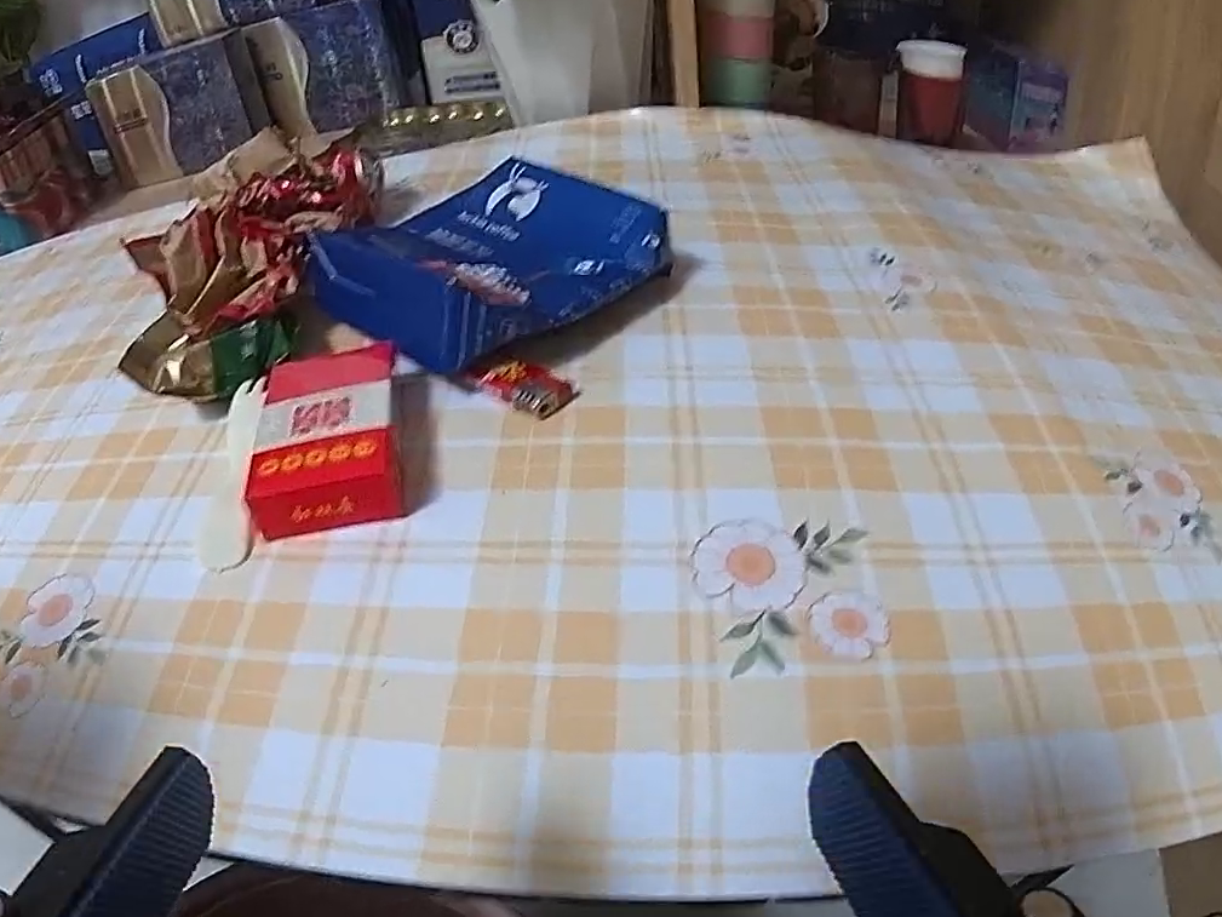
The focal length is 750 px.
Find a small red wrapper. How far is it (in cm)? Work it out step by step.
Position in the image: (528, 385)
Opposite edges: (474, 369), (570, 403)
Size in the image = sqrt((570 - 474)^2 + (403 - 369)^2) = 102 px
Real size: about 4.4 cm
Depth = focal length * real size / size in the image = 750 * 4.4 / 102 = 32.4 cm
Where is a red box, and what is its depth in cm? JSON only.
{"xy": [327, 458], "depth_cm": 26.5}
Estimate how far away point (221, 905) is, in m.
0.337
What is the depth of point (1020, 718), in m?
0.185
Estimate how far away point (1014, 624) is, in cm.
20.7
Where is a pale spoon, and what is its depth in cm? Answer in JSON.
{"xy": [227, 537], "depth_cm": 27.9}
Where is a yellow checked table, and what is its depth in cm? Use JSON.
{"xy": [753, 450], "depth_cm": 27.6}
